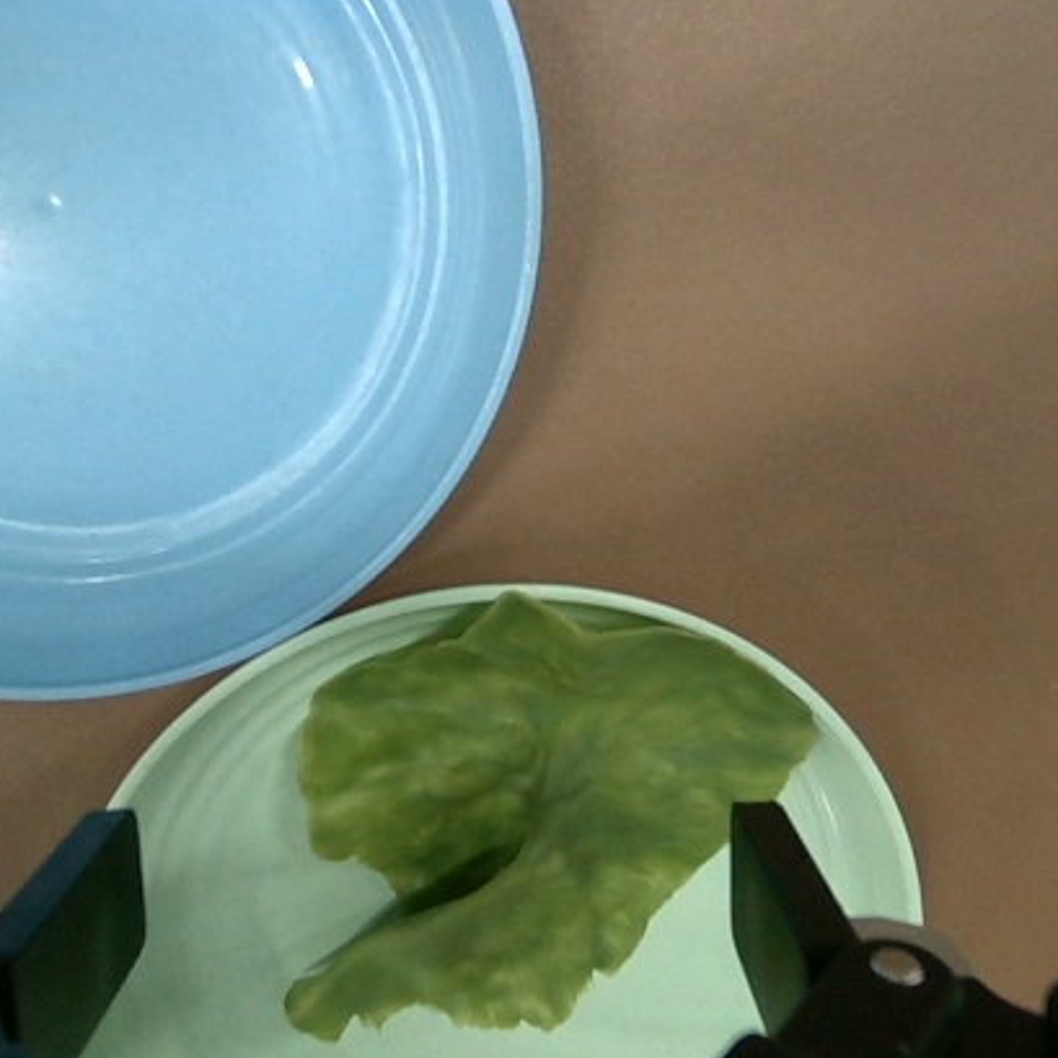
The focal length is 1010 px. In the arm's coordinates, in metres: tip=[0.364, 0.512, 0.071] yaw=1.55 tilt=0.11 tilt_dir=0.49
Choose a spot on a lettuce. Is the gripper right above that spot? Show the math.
Lettuce: at (539, 800)
Going straight down, the gripper lands at: (439, 660)
Offset right in the picture ≈ 0.023 m
Offset up in the picture ≈ -0.037 m
Picture right, in the arm's axes = (cos(yaw), sin(yaw)) = (cos(1.55), sin(1.55)) = (0.021, 1.000)
Picture up, in the arm's axes = (-sin(yaw), cos(yaw)) = (-1.000, 0.021)
Move = offset right × picture right + offset up × picture up = 0.023 × (0.021, 1.000) + (-0.037) × (-1.000, 0.021) = (0.037, 0.022) m
New position = tip + move = (0.364, 0.512) + (0.037, 0.022) = (0.401, 0.534) m
Distance to move = √(0.037² + 0.022²) = 0.043 m
Lined up (within 0.02 m)? 0.043 ≥ 0.02, so no
